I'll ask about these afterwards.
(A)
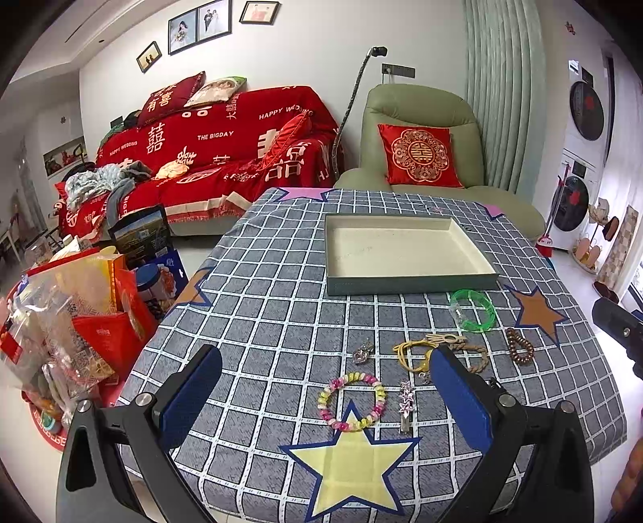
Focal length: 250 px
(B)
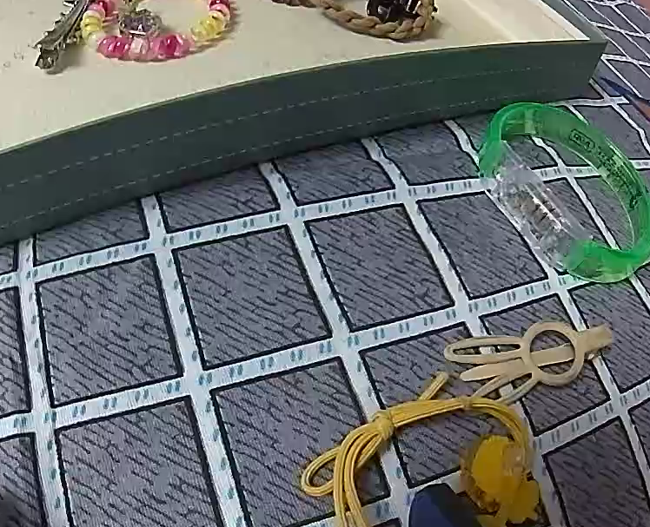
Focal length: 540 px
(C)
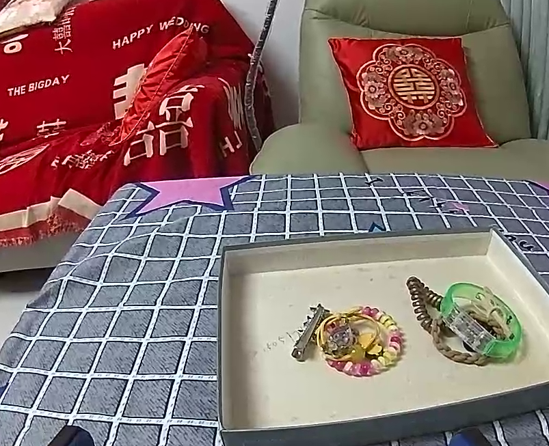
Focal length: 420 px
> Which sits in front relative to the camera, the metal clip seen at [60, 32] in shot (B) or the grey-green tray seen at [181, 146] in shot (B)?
grey-green tray
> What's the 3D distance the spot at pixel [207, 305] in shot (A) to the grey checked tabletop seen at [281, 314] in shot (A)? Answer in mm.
119
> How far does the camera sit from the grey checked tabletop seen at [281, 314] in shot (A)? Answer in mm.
330
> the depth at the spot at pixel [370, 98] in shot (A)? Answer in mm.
1210
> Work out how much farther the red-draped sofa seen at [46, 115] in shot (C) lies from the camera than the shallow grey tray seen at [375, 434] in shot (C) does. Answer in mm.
1273
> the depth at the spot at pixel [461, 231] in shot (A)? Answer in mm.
457
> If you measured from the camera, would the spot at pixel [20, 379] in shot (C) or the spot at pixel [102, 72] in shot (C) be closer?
spot at pixel [20, 379] in shot (C)
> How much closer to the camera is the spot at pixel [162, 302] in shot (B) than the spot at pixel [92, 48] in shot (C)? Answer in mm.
1332
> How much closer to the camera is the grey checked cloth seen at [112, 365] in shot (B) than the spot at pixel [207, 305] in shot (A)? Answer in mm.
219
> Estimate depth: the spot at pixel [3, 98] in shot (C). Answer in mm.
1492
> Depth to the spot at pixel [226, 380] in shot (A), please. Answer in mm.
247
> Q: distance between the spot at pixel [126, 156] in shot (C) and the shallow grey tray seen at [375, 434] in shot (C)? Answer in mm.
927
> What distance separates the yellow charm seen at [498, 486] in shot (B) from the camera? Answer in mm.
116
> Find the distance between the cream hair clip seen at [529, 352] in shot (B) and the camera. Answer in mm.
141
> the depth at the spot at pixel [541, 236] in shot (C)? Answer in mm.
464
